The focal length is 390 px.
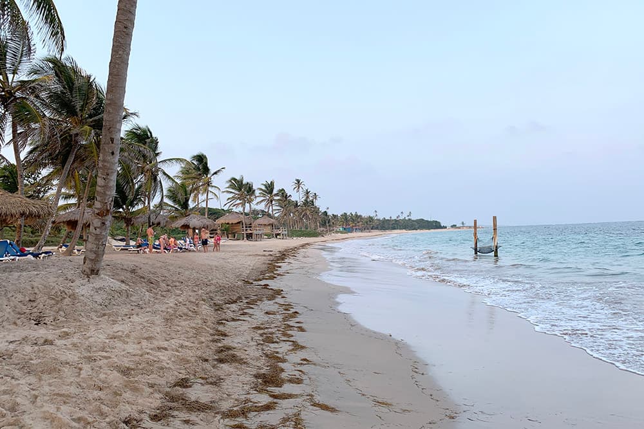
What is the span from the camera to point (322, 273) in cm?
1520

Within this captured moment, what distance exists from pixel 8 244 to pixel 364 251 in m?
26.3

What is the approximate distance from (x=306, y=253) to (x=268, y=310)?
19586 millimetres

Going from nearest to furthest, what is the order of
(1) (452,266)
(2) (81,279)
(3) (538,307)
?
(2) (81,279)
(3) (538,307)
(1) (452,266)

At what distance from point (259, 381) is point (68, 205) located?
86.5 ft

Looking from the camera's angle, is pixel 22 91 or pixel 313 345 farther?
pixel 22 91

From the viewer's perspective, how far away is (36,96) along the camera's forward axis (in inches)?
451

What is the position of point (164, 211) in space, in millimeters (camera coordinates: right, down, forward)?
(-13851, -227, 34688)

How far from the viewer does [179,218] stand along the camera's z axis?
1379 inches

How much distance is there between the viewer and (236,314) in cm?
673

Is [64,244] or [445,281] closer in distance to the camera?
[445,281]

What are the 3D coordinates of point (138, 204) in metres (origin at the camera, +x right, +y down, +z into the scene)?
(-11.93, -0.67, 25.59)

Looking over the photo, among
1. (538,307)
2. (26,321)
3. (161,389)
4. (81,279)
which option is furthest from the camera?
(538,307)

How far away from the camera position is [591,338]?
596 centimetres

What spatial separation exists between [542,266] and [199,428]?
18664mm

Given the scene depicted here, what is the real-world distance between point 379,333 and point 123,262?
22.9 feet

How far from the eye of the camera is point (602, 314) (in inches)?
304

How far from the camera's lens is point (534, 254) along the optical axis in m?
26.2

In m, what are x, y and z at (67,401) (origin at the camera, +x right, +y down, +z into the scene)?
(-1.84, 1.36, 2.86)

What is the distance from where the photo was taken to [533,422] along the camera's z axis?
329 centimetres

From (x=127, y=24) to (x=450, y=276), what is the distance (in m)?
12.9

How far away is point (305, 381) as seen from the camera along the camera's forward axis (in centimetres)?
389

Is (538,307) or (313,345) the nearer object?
(313,345)
